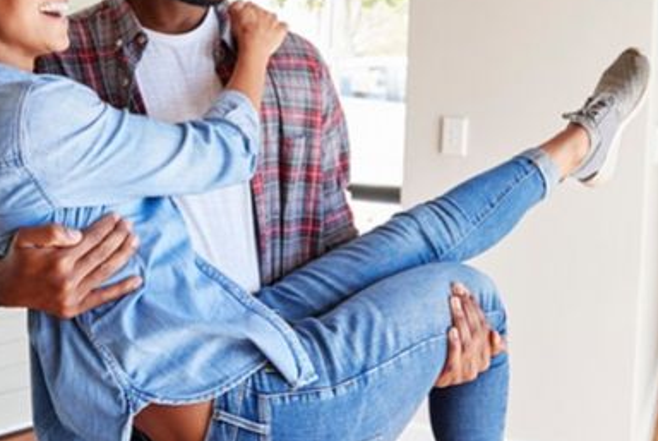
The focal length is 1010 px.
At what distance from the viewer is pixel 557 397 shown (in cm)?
318

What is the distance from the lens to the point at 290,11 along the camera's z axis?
409cm

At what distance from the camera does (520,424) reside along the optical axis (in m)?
3.23

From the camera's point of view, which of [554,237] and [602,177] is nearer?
[602,177]

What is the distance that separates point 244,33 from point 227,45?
98 millimetres

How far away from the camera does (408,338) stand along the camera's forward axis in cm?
125

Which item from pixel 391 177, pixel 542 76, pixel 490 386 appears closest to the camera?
pixel 490 386

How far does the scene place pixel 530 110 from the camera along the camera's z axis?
120 inches

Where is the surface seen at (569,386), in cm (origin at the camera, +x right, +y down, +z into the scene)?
(72, 49, 316)

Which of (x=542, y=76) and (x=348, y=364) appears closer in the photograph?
(x=348, y=364)

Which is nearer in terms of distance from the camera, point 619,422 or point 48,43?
point 48,43

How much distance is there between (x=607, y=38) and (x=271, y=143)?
1.81m

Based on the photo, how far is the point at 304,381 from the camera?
1.18m

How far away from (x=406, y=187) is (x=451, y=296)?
194cm

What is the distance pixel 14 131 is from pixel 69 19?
14.2 inches

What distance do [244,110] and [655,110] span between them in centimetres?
225

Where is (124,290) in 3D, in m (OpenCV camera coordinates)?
(-0.23, 0.08, 1.11)

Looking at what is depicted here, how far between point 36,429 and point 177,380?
0.25m

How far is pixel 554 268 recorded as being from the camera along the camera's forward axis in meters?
3.11

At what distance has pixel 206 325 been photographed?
116 cm

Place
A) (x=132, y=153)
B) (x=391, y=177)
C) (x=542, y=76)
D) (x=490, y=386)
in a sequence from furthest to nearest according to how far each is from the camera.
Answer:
(x=391, y=177)
(x=542, y=76)
(x=490, y=386)
(x=132, y=153)

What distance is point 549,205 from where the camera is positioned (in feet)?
10.1

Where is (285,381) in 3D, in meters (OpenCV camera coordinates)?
(-0.05, 0.18, 1.18)
